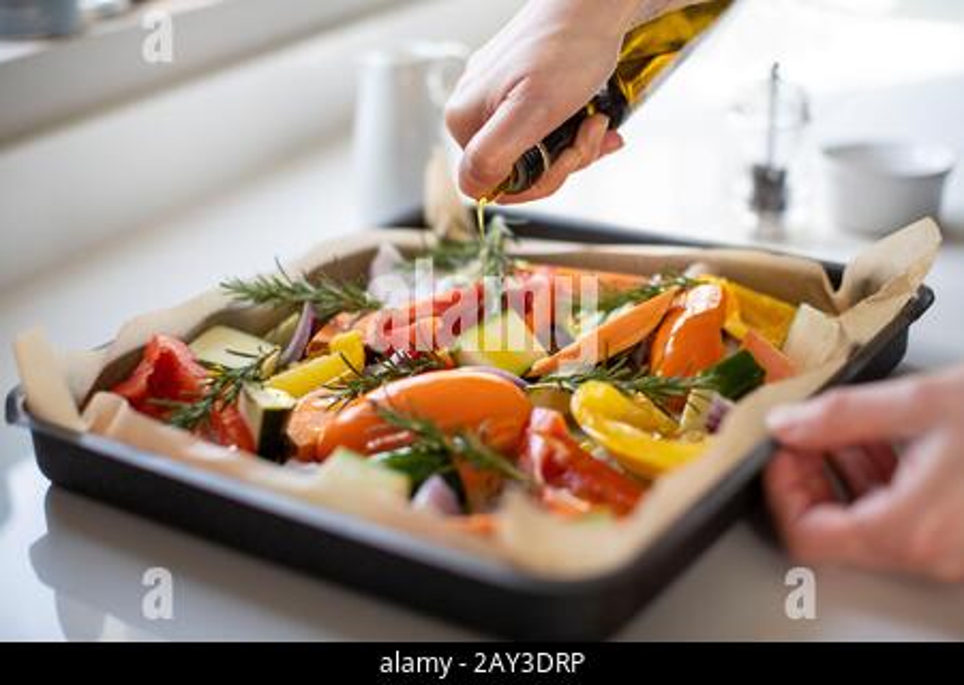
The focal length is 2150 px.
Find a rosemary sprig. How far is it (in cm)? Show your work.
Pixel: (624, 379)
Opposite edges: (532, 384), (708, 386)
Apparent span = √((708 - 532)² + (386 - 384)²) = 176 px
Actual span ≈ 8.5 cm
Distance = focal length × actual span / apparent span = 2150 × 8.5 / 176 = 103.8 cm
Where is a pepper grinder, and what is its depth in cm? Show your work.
Pixel: (770, 150)
Opposite edges: (765, 238), (776, 63)
Apparent span = √((776 - 765)² + (238 - 63)²) = 175 px
Actual span ≈ 11.5 cm
Distance = focal length × actual span / apparent span = 2150 × 11.5 / 175 = 141.3 cm
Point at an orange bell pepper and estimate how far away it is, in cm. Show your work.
Pixel: (433, 405)
Opposite edges: (324, 427), (528, 399)
Apparent span = √((528 - 324)² + (427 - 399)²) = 206 px
Actual span ≈ 9.7 cm
Distance = focal length × actual span / apparent span = 2150 × 9.7 / 206 = 101.2 cm
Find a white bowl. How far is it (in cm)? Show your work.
Pixel: (883, 185)
Opposite edges: (825, 193), (950, 172)
Apparent span = √((950 - 825)² + (193 - 172)²) = 127 px
Actual span ≈ 8.0 cm
Distance = focal length × actual span / apparent span = 2150 × 8.0 / 127 = 135.4 cm
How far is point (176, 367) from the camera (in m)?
1.080
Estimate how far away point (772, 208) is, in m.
1.408
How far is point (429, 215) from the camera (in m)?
1.286
